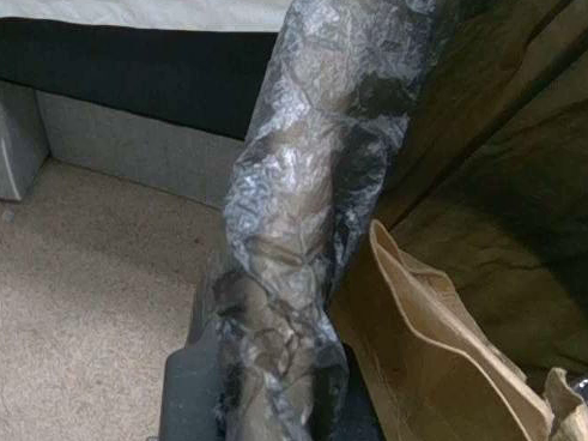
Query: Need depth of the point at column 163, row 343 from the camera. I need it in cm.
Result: 73.0 cm.
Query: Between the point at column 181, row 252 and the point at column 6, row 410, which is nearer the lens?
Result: The point at column 6, row 410.
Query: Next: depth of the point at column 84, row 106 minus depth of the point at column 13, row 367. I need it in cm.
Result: 17.0 cm.
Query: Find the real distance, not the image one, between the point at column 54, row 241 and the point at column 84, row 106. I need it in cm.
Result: 16.0 cm.
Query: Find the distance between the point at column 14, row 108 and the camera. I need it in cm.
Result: 80.9 cm.
